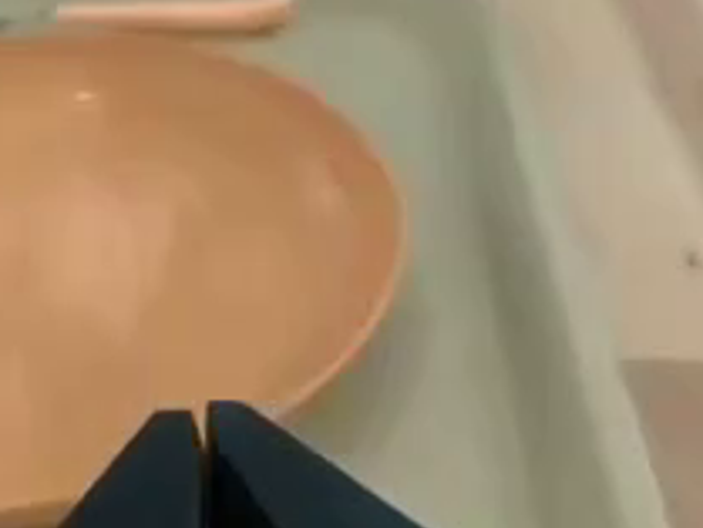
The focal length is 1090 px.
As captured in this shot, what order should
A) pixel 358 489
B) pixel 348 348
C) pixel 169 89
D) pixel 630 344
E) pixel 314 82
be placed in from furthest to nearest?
pixel 314 82
pixel 169 89
pixel 630 344
pixel 348 348
pixel 358 489

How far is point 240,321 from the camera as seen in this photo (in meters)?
0.332

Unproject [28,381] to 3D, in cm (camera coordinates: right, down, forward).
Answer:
(-9.4, 3.4, 30.7)

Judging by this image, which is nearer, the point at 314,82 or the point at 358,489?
the point at 358,489

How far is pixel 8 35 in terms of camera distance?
0.421 m

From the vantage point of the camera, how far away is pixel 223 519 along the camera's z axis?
0.088 m

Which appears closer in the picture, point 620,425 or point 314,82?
point 620,425

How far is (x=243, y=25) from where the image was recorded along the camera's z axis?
0.507 m

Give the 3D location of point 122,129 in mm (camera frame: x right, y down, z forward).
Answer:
(-87, -52, 409)

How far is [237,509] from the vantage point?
0.282ft

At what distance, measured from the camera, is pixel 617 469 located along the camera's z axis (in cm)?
28.2

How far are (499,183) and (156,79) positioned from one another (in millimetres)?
132

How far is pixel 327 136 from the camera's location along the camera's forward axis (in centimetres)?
37.9

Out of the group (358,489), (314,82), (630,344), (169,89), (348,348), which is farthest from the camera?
(314,82)

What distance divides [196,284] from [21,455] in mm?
89

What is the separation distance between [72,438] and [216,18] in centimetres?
27.0

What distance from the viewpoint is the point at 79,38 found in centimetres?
42.3

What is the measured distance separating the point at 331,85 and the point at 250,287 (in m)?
0.153

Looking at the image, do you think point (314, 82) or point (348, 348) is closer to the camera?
point (348, 348)

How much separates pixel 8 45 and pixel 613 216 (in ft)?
0.773

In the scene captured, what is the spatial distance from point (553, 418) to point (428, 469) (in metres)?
0.037

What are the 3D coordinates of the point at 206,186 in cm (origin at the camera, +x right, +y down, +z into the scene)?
(-5.2, -2.7, 38.6)

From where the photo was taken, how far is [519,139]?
403 mm
